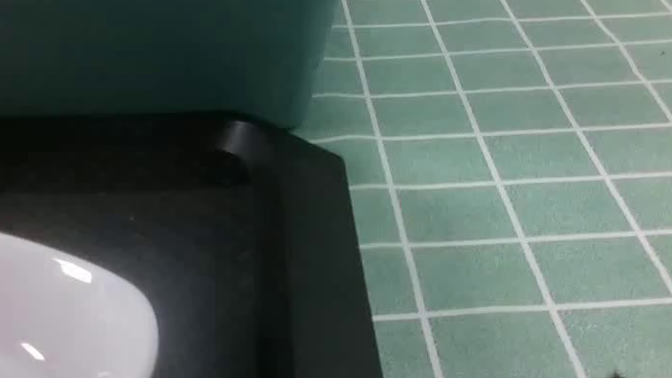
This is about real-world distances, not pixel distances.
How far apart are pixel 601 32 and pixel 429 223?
212 mm

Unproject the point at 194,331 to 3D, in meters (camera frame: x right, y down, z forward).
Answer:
(-0.049, 0.050, 0.308)

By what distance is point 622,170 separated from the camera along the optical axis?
1.296 feet

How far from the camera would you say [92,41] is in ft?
1.210

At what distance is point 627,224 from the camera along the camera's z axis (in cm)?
36.3

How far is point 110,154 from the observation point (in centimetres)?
39.0

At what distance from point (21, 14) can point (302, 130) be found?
0.133 m

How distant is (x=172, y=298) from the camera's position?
322 millimetres

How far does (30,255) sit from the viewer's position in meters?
0.288

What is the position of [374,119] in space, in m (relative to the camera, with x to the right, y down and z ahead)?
(0.019, -0.034, 0.430)

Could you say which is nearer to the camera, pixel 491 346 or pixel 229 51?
pixel 491 346

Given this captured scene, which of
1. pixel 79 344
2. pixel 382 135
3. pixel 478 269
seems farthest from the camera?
pixel 382 135

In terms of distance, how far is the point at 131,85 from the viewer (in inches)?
15.39

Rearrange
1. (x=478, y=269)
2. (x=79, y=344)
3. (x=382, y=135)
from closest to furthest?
1. (x=79, y=344)
2. (x=478, y=269)
3. (x=382, y=135)

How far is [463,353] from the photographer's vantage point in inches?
11.97

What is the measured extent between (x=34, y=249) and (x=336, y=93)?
199mm

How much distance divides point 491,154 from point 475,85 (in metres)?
0.064

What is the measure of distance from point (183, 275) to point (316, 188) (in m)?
0.060

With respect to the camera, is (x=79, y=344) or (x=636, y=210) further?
(x=636, y=210)

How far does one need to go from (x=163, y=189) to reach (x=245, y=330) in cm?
9.3

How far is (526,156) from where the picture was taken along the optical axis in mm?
403

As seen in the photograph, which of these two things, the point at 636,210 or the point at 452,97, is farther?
the point at 452,97

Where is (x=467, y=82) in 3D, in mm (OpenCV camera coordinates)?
(68, -56, 460)
